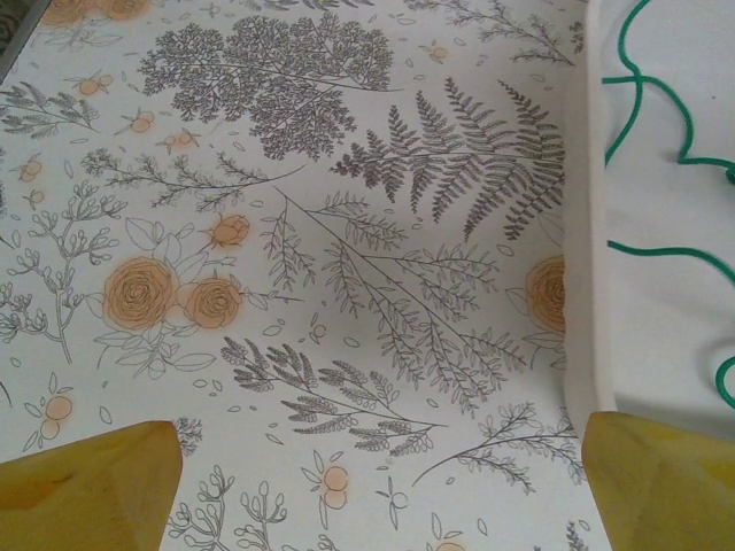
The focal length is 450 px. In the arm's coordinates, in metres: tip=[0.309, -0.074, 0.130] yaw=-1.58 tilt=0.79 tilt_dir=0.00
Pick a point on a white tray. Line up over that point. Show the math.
White tray: pixel (649, 320)
Where the gripper would land: (383, 437)
Error right in the image ≈ 0.127 m
Error up in the image ≈ 0.049 m
Image right, in the arm's axes = (cos(yaw), sin(yaw)) = (cos(-1.58), sin(-1.58)) = (-0.009, -1.000)
Image up, in the arm's axes = (-sin(yaw), cos(yaw)) = (1.000, -0.009)
Move = error right × image right + error up × image up = 0.127 × (-0.009, -1.000) + 0.049 × (1.000, -0.009) = (0.048, -0.127) m
Goal = tip + move = (0.309, -0.074) + (0.048, -0.127) = (0.357, -0.201) m
Length of the move = √(0.048² + (-0.127)²) = 0.136 m
Lined up before the move (within 0.02 m)? 0.136 ≥ 0.02, so no
